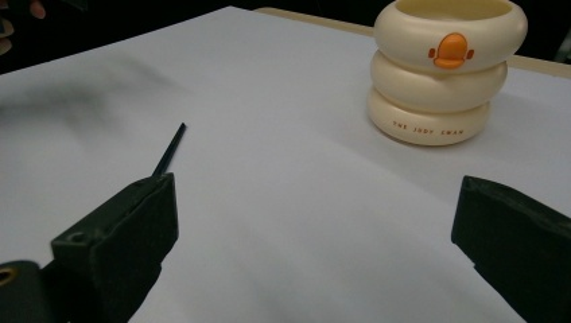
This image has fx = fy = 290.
**Give me the direct distance from the spot at column 272, row 256 to the spot at column 151, row 57. Answer in centimeters. Roughly is fine.**
42

**Say how far the spot at column 424, row 197 is from the spot at column 531, row 128. Answer in centimeters. Roughly is fine.**
14

**Tell me if the spot at column 272, row 256 is nearer to the camera than 30 cm. Write 1 for yes and 0 for no.**
1

**which of the spot at column 321, row 70 and the spot at column 43, row 199 does the camera see from farther away**
spot at column 321, row 70

**Please report the distance between the lens and the spot at column 151, row 57. Answer in centimeters. Roughly is fine.**
47

**how far is the spot at column 321, row 70 from the spot at column 43, row 199 in real life
Answer in centimeters. Roughly is fine.**
32

**How far back from the lens is the spot at column 531, row 128? Answer in centimeters. Roughly is fine.**
25

